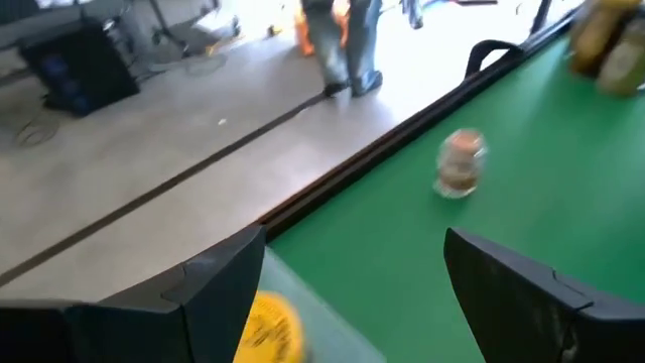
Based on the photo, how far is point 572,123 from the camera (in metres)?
0.391

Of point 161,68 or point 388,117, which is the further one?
point 161,68

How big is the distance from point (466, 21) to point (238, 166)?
81.10 inches

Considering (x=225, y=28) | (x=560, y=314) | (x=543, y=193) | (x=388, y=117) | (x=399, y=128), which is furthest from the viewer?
(x=225, y=28)

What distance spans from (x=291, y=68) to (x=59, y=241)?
64.21 inches

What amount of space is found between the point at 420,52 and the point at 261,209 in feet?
5.135

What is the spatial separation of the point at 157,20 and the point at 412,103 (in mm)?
2232

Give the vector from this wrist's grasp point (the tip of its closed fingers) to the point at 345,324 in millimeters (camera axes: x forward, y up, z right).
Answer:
(155, -94, 6)

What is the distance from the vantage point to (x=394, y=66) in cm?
212.4

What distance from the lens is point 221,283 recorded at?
0.073 metres

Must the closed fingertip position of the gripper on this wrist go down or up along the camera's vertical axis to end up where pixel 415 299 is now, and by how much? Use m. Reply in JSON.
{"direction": "down", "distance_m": 0.077}

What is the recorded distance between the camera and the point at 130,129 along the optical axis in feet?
6.400

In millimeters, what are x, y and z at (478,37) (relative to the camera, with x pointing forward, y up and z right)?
(2261, 1025, 1064)

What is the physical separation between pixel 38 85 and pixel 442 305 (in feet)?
10.808

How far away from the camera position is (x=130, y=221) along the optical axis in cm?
145.2

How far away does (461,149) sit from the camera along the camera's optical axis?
0.302 metres

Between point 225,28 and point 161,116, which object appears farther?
point 225,28

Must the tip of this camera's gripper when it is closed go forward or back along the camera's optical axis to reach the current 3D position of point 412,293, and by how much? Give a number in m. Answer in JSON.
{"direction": "forward", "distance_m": 0.165}

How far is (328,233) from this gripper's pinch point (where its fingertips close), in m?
0.218

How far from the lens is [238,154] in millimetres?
1685

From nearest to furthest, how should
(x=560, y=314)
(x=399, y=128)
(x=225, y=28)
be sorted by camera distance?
(x=560, y=314) → (x=399, y=128) → (x=225, y=28)

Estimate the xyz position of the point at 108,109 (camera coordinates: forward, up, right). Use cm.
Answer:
(213.6, 49.7, -143.5)

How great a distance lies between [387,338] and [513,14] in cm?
295.4

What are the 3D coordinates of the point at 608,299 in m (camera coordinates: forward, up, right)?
(0.062, -0.022, 0.054)

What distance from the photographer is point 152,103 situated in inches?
83.67

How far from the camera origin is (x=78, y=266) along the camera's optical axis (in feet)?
4.314

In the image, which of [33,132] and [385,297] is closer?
[385,297]
